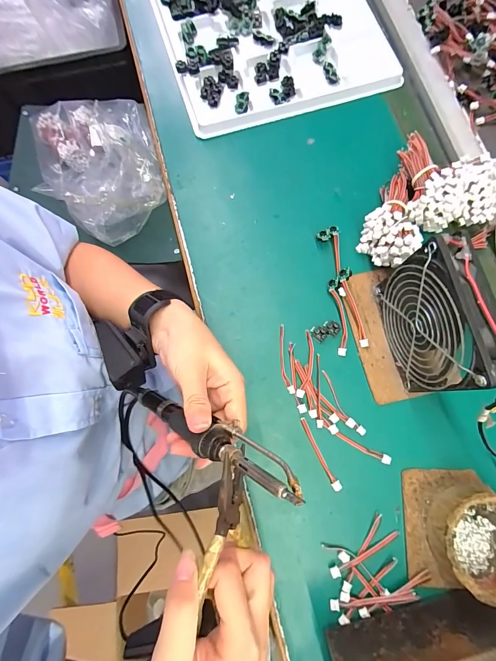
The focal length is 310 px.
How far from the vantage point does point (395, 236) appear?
329 mm

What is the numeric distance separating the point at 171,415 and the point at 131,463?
0.613ft

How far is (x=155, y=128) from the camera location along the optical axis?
16.01 inches

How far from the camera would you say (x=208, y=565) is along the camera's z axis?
195 millimetres

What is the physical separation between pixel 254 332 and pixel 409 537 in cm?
25.3

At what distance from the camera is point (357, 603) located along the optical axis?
0.287 m

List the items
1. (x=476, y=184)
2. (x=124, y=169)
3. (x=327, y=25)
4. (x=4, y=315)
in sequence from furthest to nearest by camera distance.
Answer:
(x=124, y=169) → (x=327, y=25) → (x=476, y=184) → (x=4, y=315)

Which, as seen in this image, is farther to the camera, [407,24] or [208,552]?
[407,24]

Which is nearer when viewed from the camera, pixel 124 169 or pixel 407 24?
pixel 407 24

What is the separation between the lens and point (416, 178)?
0.349 metres

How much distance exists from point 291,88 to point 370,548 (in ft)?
1.760

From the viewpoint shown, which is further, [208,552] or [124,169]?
[124,169]

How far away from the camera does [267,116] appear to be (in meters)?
0.404

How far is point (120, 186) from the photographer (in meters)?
0.652

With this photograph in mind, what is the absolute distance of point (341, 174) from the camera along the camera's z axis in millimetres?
379

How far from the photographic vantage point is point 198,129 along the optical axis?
0.399 m

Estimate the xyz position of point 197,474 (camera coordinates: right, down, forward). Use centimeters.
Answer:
(-8.0, 22.8, 49.3)

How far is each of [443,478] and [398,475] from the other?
0.045m

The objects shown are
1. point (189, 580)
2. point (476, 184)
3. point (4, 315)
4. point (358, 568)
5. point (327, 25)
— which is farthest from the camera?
point (327, 25)

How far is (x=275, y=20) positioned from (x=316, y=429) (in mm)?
544

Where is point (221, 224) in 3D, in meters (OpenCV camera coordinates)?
(-0.032, -0.129, 0.377)

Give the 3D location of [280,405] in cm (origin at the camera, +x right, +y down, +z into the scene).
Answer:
(3.4, 8.0, 32.9)

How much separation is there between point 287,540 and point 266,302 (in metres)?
0.244
